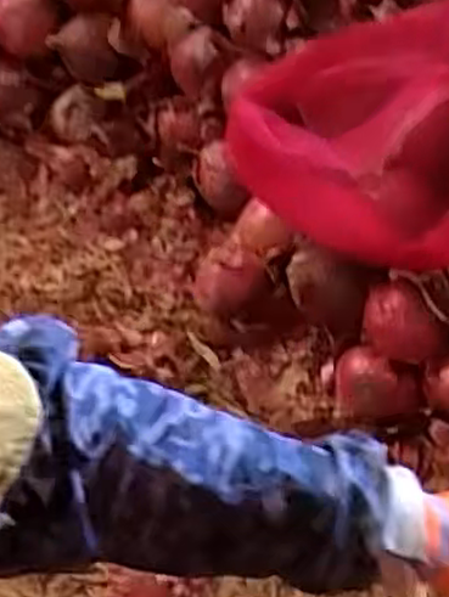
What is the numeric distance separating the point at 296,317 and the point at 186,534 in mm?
401

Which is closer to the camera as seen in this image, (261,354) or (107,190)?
(261,354)

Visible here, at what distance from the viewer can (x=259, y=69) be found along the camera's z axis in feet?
2.59

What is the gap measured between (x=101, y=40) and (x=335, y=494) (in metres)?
0.66

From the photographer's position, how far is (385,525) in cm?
39.9

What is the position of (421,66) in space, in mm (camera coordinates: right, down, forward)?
(166, -194, 699)

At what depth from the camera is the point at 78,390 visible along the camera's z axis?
0.35m

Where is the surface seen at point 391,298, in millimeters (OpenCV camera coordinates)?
(138, 0, 683)

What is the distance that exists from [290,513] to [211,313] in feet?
1.34

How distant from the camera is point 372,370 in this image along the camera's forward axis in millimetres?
706

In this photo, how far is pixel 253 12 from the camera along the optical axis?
2.717 ft

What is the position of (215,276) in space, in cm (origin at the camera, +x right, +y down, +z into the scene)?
(-0.6, -2.0, 78.7)

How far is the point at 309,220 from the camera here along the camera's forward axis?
714mm

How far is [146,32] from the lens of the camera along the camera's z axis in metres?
0.91

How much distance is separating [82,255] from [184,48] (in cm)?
23.6

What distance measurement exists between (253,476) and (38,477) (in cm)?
9.6

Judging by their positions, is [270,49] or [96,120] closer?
[270,49]

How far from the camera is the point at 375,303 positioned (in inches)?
27.31

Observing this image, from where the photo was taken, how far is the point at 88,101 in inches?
36.53

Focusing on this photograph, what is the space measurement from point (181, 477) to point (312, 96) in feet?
1.58
